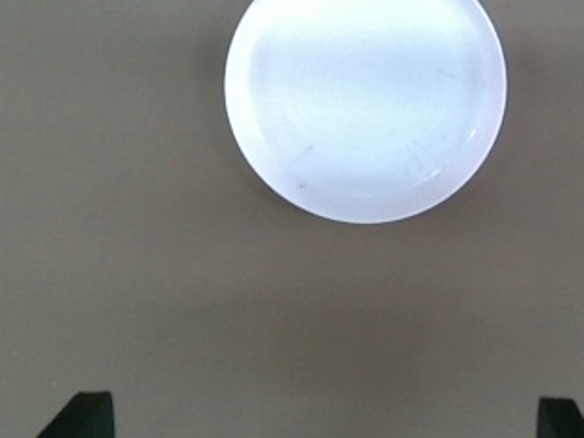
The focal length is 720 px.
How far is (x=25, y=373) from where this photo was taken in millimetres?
587

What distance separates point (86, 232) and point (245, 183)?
121 mm

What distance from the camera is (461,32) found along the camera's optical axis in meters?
0.454

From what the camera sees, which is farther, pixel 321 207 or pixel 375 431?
pixel 375 431

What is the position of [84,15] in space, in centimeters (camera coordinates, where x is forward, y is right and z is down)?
(48.3, -13.5, -13.4)

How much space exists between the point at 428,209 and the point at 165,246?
0.191 meters

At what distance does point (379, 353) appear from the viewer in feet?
1.813

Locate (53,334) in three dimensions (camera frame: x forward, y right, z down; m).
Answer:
(0.572, -0.176, 0.085)

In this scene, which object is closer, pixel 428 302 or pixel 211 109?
pixel 211 109

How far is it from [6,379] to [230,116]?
27.9 centimetres

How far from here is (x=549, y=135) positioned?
481 mm

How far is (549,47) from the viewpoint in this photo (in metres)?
0.459

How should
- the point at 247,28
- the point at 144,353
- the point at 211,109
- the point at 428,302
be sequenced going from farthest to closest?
the point at 144,353, the point at 428,302, the point at 211,109, the point at 247,28

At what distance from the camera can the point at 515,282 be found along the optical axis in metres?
0.522

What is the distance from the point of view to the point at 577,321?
1.734ft

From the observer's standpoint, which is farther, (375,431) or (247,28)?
(375,431)

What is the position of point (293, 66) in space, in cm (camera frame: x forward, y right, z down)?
(47.5, 0.2, -10.2)

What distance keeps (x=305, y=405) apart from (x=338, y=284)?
0.106 meters

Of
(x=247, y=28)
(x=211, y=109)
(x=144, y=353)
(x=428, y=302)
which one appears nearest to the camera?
(x=247, y=28)

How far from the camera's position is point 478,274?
52.3 cm

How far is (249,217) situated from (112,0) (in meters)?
0.172

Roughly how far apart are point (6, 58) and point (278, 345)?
0.913 ft

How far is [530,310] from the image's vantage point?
529mm
